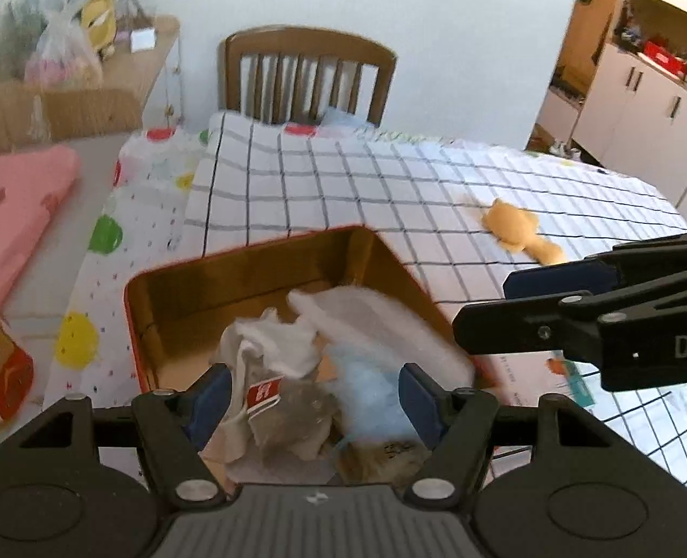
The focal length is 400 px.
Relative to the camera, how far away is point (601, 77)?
2069 millimetres

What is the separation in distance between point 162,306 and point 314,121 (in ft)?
3.048

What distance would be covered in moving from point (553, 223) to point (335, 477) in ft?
1.426

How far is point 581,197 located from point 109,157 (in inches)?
26.92

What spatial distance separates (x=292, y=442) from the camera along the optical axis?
0.688 ft

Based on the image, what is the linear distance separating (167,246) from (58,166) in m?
0.183

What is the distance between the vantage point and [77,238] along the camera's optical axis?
0.325 m

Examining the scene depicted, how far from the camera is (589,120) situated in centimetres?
227.6

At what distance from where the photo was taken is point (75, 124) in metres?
0.438

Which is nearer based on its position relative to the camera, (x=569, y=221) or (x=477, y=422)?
(x=477, y=422)

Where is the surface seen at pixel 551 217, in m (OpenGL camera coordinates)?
(0.281, 0.081, -0.489)

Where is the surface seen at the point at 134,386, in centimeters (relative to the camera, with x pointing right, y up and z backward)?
(-14.3, -7.5, -24.5)

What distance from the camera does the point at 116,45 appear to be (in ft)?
2.285

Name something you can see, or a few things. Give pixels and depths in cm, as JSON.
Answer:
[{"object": "cluttered shelf", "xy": [50, 34], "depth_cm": 38.9}, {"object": "grey pouch", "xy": [298, 411], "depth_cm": 20.4}, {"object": "yellow plush duck", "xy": [521, 231], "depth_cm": 41.0}, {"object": "blue patterned face mask", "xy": [367, 389], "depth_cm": 20.9}, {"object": "wooden chair", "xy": [308, 72], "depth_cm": 103.4}]

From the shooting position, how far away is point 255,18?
0.918 metres

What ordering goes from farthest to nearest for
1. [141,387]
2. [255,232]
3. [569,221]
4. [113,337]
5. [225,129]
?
[569,221] → [225,129] → [255,232] → [113,337] → [141,387]

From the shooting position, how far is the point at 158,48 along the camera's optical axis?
2.319ft

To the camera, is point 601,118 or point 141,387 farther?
point 601,118
